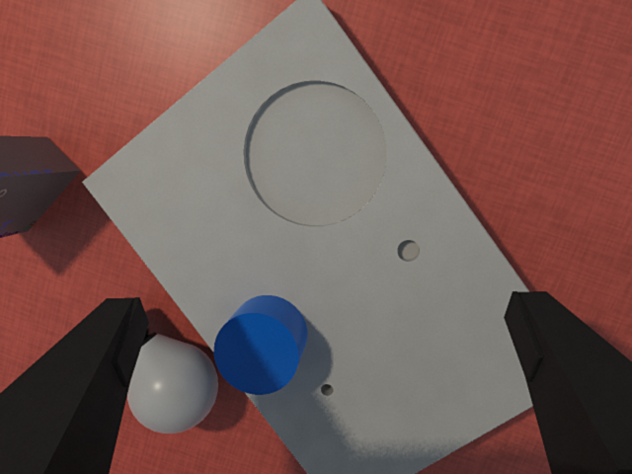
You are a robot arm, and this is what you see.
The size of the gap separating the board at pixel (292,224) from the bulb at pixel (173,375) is 0.6 cm.
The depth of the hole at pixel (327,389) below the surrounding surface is 0.7 cm.
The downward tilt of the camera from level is 77 deg.
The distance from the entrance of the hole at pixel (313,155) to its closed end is 0.3 cm.
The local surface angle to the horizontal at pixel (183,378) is 49 deg.
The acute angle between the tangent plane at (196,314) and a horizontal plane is 0 deg.
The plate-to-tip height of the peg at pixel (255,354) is 2.2 cm.
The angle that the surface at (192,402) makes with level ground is 46 deg.
